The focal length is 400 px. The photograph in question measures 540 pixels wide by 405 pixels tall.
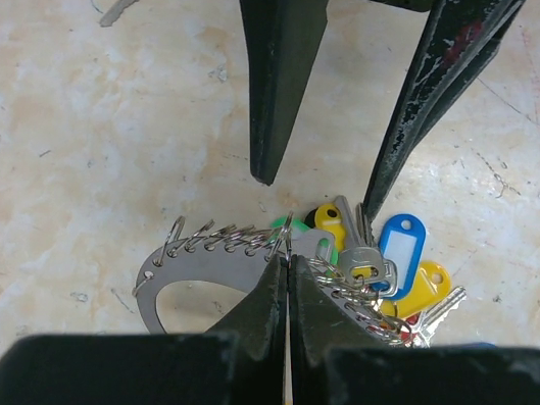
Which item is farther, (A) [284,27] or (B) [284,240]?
(B) [284,240]

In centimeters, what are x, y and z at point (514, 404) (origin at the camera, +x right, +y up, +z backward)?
(2.0, -1.6, -3.0)

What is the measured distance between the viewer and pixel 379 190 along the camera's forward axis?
121 millimetres

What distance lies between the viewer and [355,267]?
0.657 feet

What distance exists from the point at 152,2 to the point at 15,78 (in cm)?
10.0

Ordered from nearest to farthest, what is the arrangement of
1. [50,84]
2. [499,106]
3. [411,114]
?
[411,114], [499,106], [50,84]

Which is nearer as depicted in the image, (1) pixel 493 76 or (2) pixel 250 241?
(2) pixel 250 241

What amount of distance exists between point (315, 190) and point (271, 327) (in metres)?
0.147

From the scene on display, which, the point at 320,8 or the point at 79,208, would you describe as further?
the point at 79,208

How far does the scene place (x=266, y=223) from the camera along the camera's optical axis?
226 mm

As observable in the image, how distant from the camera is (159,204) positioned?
23.5 centimetres

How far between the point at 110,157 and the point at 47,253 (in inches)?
2.64

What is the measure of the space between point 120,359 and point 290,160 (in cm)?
20.2

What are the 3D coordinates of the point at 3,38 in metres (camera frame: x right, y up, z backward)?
(-0.174, 0.107, -0.270)

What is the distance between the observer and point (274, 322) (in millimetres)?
89

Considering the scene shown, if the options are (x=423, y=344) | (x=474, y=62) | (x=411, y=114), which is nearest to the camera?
(x=411, y=114)

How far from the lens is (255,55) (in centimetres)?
11.5

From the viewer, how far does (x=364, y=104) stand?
23.3 centimetres

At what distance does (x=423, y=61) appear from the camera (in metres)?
0.099

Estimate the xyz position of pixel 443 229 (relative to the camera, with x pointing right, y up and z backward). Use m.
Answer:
(0.095, -0.015, -0.213)

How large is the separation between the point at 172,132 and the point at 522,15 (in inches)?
8.68

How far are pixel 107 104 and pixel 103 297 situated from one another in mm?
117

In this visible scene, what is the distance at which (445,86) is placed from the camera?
3.96 inches
